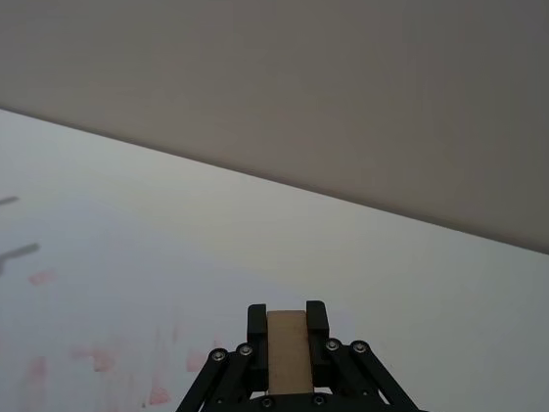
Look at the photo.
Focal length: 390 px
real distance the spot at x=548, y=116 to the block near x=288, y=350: 29.2 cm
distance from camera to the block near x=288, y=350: 14.8 cm
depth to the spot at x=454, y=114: 33.2 cm
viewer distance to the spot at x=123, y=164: 44.7 cm
